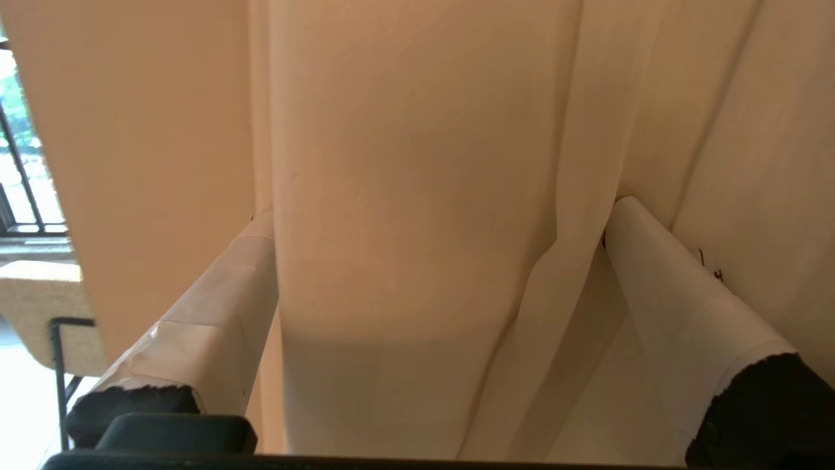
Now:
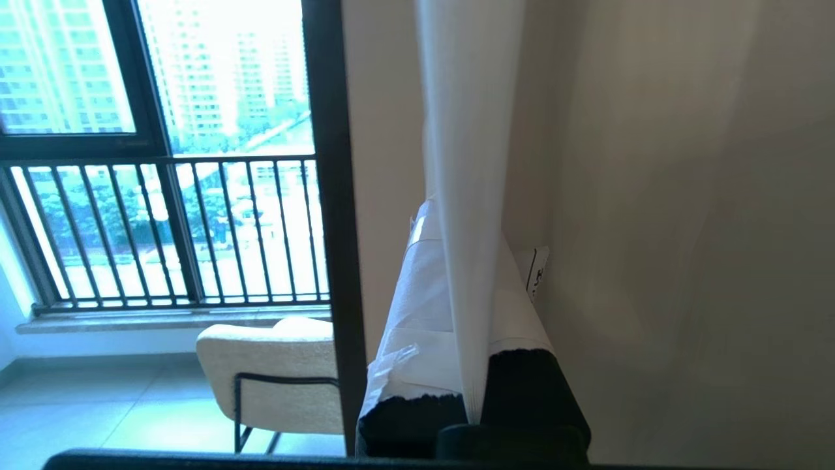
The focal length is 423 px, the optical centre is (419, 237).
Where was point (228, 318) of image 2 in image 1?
[51, 250]
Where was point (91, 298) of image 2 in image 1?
out of view
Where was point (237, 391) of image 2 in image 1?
[56, 339]
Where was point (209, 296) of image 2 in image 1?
[21, 223]
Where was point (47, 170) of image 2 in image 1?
out of view
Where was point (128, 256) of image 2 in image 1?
out of view
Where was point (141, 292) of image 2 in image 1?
out of view
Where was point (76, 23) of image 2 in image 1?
out of view
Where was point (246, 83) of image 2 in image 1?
out of view
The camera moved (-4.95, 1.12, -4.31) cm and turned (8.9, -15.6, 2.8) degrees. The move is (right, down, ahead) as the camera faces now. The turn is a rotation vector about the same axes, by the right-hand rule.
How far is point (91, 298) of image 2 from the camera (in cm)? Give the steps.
In image 1: out of view, so can't triangulate
Depth by eye ~ 211.0 cm
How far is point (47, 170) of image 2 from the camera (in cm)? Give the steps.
In image 1: out of view, so can't triangulate
Depth by eye ~ 186.4 cm
